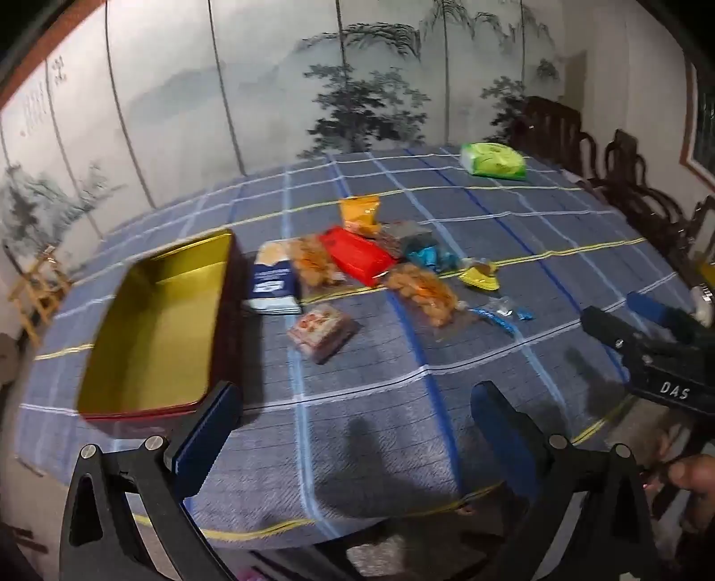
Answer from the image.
Q1. Going by depth from the camera, is the red pack at column 358, row 254 the nearer one relative to the small pinkish pack at column 322, row 331?
A1. nope

Q2. Which of the orange pouch at column 360, row 214 and the navy-and-white packet at column 274, row 281 is the camera farther from?
A2. the orange pouch

Q3. What's the distance from my viewpoint to the open red tin at column 152, row 326?
A3. 282 mm

Q4. farther from camera: the spot at column 258, row 274 than the spot at column 247, row 338?
A4. yep

Q5. Need depth of the spot at column 427, row 408 from the camera.
A5. 188 mm

Q6. What's the depth to the spot at column 438, row 130?
A6. 1107 mm

